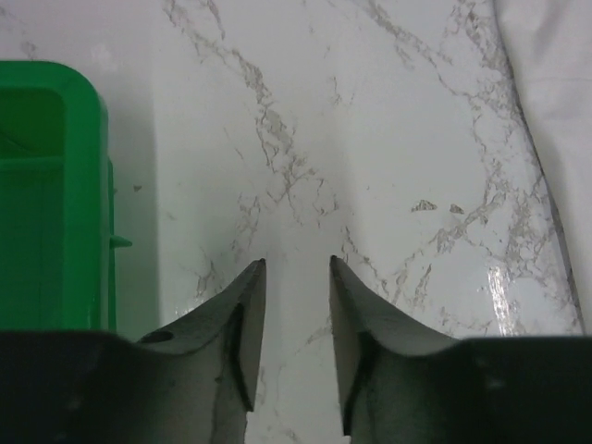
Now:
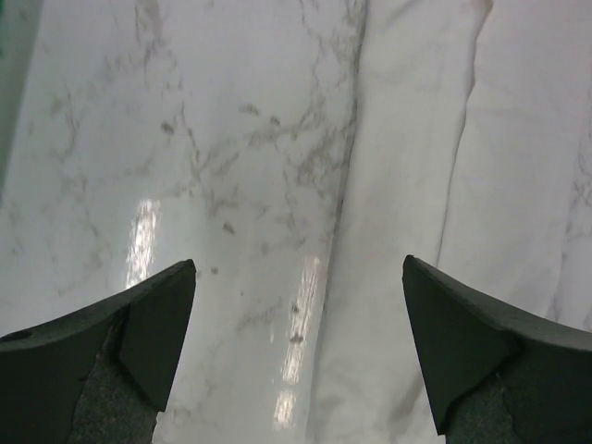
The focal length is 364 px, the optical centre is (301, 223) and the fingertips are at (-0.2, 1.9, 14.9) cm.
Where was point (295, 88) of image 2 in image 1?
[463, 162]
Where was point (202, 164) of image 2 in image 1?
[393, 294]
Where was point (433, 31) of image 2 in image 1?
[590, 40]
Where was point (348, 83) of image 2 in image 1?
[516, 135]
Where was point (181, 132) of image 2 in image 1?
[355, 260]
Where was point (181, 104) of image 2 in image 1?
[346, 230]
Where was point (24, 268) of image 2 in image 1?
out of view
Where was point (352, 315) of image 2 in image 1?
out of view
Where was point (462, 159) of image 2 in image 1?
out of view
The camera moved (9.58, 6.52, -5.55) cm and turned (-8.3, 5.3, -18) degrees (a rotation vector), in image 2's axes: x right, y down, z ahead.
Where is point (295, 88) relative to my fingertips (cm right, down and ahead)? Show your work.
Same point in image 1: (463, 162)
Lens distortion: small
Without the rotation = (463, 162) rotated by (8.3, -5.3, 18) degrees = (447, 158)
Shift in x = 447 - 295 = 152 px
Pixels from centre = 447 - 301 = 146 px
Depth = (focal length * move right - pixels from centre * move ahead) / shift = (364 * 9.58 - 146 * (-5.55)) / 152 = (3487.12 - (-810.3)) / 152 = 4297.42 / 152 = 28.3 cm
Right of the camera = (x - centre x) * depth / focal length = (295 - 301) * 28.3 / 364 = -0.5 cm
Down from the camera = (y - centre y) * depth / focal length = (88 - 223) * 28.3 / 364 = -10.5 cm
From the fingertips = (right, down, depth) - fingertips = (-0.5, -10.5, 28.3) - (-0.2, 1.9, 14.9) = (-0.3, -12.4, 13.4) cm
Is that point where the fingertips would close? no
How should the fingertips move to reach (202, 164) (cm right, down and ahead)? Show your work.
Same point in image 1: (393, 294)
Lens distortion: small
Without the rotation = (393, 294) rotated by (8.3, -5.3, 18) degrees = (340, 259)
Shift in x = 340 - 202 = 138 px
Pixels from centre = 340 - 301 = 39 px
Depth = (focal length * move right - pixels from centre * move ahead) / shift = (364 * 9.58 - 39 * (-5.55)) / 138 = (3487.12 - (-216.45)) / 138 = 3703.57 / 138 = 26.8 cm
Right of the camera = (x - centre x) * depth / focal length = (202 - 301) * 26.8 / 364 = -7.3 cm
Down from the camera = (y - centre y) * depth / focal length = (164 - 223) * 26.8 / 364 = -4.3 cm
From the fingertips = (right, down, depth) - fingertips = (-7.3, -4.3, 26.8) - (-0.2, 1.9, 14.9) = (-7.1, -6.2, 11.9) cm
Is that point where the fingertips would close? no
